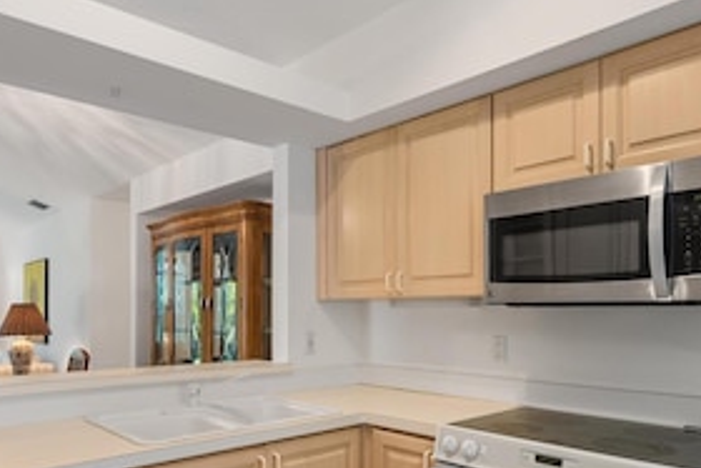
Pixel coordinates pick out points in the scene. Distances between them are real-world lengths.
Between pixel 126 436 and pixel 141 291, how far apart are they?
354cm

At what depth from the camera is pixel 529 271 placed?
1923mm

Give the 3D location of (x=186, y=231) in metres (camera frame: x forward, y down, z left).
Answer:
(4.21, 0.04, 1.25)

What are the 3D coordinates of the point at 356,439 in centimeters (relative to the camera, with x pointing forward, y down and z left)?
(201, 78, -2)

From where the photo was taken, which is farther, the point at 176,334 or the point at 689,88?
the point at 176,334

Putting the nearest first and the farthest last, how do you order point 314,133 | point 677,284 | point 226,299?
point 677,284
point 314,133
point 226,299

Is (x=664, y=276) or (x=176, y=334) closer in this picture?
(x=664, y=276)

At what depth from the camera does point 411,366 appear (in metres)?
2.65

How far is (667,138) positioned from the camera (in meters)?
1.75

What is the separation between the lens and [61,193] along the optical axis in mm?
5442

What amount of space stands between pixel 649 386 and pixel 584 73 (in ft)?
3.43

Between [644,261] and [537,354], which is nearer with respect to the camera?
[644,261]

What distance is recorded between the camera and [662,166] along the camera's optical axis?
1.67 meters

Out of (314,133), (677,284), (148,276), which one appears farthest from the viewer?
(148,276)

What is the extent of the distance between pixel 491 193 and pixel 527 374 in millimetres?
744

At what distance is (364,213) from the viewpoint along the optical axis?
8.47ft

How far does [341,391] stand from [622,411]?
1.15m

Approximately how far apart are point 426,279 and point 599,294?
27.6 inches

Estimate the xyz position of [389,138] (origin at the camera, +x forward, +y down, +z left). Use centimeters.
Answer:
(254, -36, -14)

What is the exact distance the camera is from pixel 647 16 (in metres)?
1.71

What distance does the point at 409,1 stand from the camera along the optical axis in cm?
235

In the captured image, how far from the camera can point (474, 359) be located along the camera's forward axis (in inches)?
95.7

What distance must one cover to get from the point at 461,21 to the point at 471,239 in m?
0.74
